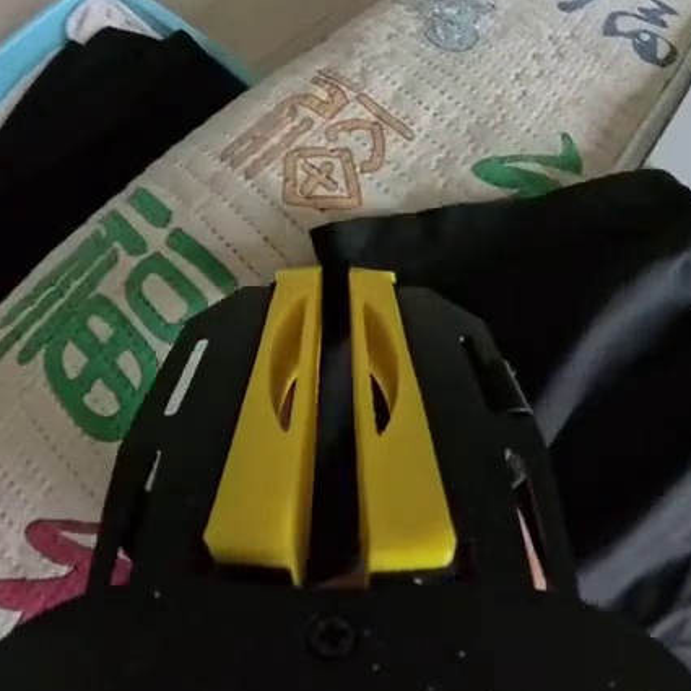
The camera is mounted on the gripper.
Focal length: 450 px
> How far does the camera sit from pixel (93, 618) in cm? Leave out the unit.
4.9
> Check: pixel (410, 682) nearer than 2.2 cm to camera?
No
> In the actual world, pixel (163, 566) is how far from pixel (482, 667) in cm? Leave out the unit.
4.5
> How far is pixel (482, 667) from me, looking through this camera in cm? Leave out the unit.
4.6
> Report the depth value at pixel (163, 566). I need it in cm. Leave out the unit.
6.0
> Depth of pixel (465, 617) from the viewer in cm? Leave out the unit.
5.1
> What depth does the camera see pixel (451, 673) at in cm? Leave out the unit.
4.6
